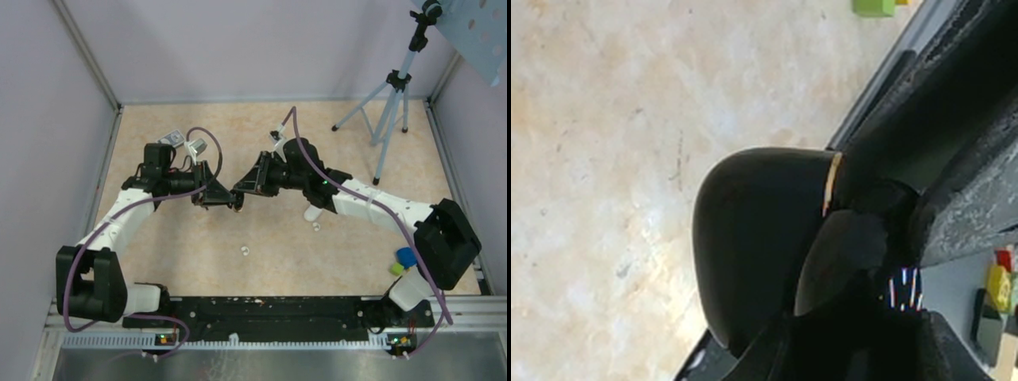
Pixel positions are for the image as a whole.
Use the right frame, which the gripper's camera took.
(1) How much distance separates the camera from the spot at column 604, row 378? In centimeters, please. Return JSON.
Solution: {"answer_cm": 36.8}
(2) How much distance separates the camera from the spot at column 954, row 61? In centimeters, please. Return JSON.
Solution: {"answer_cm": 13.3}
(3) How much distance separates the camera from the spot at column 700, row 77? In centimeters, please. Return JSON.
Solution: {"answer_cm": 42.2}
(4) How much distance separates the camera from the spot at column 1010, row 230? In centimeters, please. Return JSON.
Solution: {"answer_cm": 13.7}
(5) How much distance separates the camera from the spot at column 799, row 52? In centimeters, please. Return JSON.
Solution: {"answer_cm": 51.6}
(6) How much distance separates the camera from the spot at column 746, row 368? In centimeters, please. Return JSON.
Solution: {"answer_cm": 11.3}
